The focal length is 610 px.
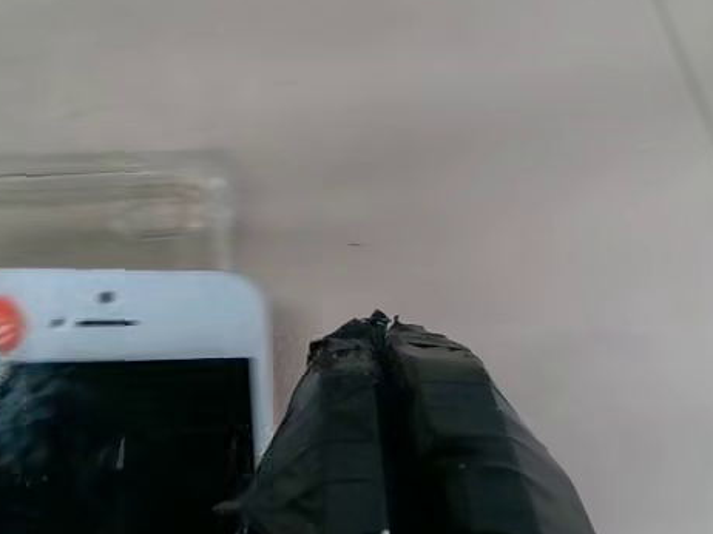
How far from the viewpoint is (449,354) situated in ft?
0.26

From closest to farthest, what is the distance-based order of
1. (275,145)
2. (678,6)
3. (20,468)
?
(20,468) → (275,145) → (678,6)

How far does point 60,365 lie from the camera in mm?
100

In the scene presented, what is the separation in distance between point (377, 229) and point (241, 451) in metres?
0.06

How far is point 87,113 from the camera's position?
125 millimetres

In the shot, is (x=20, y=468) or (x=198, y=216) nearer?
(x=20, y=468)

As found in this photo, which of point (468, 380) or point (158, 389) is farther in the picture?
point (158, 389)

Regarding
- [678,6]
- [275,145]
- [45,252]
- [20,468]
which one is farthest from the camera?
[678,6]

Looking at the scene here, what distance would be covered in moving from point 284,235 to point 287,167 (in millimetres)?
16

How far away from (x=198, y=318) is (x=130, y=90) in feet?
0.18

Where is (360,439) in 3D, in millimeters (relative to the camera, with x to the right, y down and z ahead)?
(0, 18, 63)

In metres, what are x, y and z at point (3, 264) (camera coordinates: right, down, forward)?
(-0.068, -0.001, 0.112)

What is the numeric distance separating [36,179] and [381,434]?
9.1 centimetres

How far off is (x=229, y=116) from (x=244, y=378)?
0.198 ft

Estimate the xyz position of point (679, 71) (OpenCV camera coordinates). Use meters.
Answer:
(0.091, -0.055, 0.181)

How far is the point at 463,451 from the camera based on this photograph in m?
0.06

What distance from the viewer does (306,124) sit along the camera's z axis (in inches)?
5.54

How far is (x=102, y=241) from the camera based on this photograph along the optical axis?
4.68 inches

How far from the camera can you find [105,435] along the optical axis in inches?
3.92

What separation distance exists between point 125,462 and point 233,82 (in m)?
0.09

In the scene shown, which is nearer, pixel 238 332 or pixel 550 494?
pixel 550 494

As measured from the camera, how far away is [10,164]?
0.12 m

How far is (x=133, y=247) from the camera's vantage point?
0.12 m
